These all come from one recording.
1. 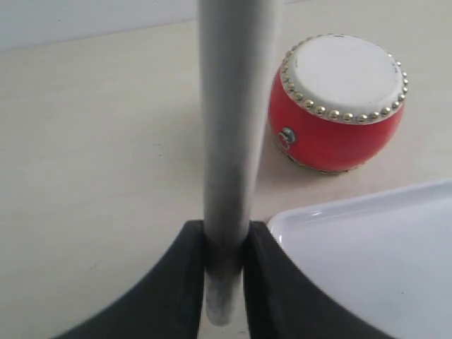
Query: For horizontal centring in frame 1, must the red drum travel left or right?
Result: Left
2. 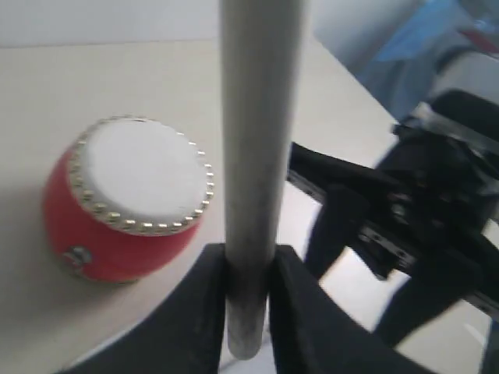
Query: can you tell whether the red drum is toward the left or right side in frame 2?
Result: Left
